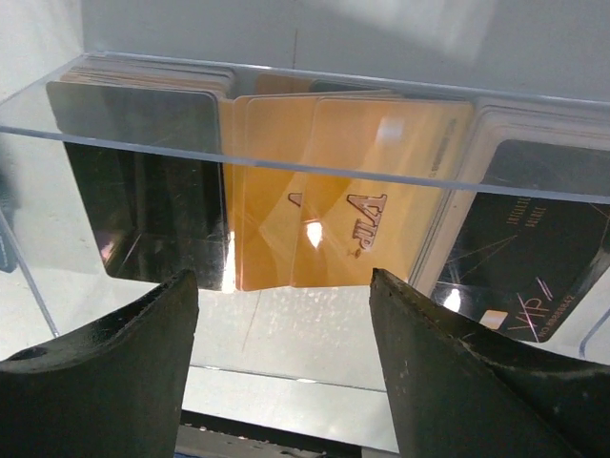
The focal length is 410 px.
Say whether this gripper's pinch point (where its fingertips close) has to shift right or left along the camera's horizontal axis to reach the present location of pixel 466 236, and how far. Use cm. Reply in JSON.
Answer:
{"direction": "right", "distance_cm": 6.3}

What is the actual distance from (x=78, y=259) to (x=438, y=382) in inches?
7.71

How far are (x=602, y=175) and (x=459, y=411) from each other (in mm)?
74

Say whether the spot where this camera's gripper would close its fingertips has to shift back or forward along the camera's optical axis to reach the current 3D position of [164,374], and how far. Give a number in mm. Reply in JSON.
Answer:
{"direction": "back", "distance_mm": 44}

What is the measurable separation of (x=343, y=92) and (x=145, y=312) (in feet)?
0.314

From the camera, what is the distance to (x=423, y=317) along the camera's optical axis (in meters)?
0.099

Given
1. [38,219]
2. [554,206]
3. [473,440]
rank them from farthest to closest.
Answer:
1. [38,219]
2. [554,206]
3. [473,440]

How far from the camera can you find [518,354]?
0.251 ft

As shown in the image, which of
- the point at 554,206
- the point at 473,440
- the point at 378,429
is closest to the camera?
the point at 473,440

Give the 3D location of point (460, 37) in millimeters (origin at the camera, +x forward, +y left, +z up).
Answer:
(133, -49, 61)

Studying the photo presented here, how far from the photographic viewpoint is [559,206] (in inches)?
5.17

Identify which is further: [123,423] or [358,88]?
[358,88]

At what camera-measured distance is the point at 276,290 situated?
8.49 inches

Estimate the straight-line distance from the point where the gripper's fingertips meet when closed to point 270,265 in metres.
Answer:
0.020

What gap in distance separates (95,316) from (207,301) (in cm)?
7.7

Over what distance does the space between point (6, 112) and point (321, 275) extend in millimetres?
125

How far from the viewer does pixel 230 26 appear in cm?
13.4

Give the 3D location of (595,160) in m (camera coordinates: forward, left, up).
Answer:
(0.115, -0.079, 0.019)

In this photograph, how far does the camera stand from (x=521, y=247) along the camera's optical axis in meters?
0.142

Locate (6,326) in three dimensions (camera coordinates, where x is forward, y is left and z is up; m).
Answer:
(0.259, 0.198, -0.065)

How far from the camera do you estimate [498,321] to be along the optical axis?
167mm

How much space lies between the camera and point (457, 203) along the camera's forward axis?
138 millimetres

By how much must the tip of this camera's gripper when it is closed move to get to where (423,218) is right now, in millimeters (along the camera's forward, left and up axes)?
(16, -55, 22)

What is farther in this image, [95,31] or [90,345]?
[95,31]

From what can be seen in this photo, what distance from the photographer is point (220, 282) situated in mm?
171

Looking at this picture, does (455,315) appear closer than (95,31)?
Yes

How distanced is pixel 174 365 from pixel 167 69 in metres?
0.097
